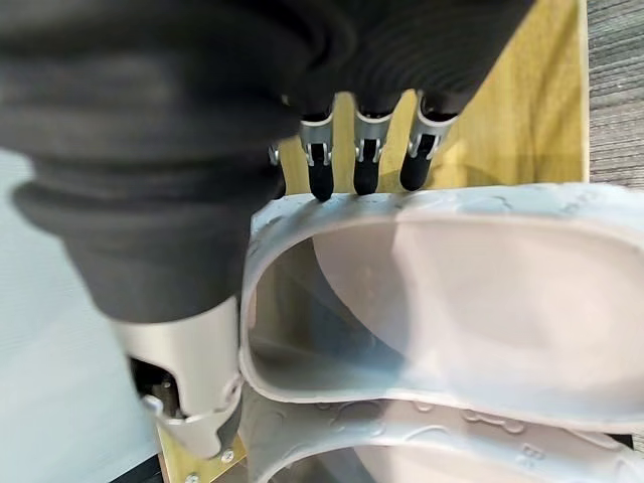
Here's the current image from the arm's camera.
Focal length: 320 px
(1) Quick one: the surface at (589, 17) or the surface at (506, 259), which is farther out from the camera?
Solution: the surface at (589, 17)
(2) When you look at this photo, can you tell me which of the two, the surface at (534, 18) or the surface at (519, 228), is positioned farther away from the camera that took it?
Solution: the surface at (534, 18)
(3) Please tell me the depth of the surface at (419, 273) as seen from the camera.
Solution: 143 millimeters
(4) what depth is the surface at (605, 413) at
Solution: 127 millimeters
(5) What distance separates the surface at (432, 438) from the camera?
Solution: 147 millimeters
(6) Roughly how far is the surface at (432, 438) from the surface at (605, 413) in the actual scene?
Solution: 71 millimeters
